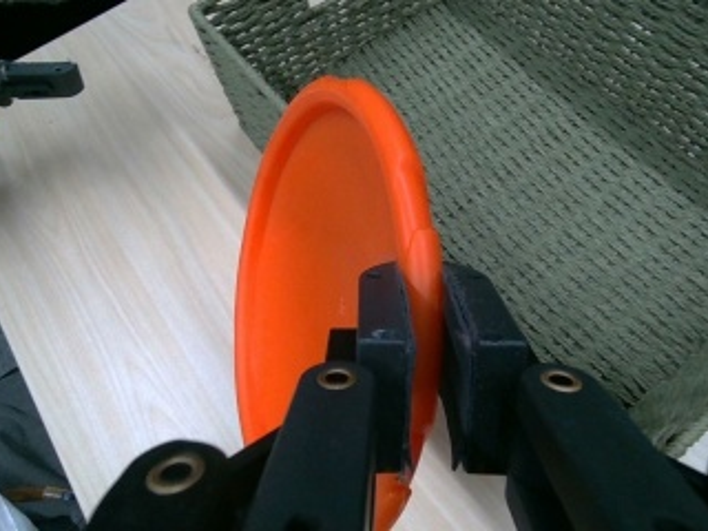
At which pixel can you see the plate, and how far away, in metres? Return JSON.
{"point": [330, 255], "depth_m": 0.198}
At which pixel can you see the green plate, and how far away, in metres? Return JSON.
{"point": null, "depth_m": null}
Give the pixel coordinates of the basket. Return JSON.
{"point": [611, 167]}
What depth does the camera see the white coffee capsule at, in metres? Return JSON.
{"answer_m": null}
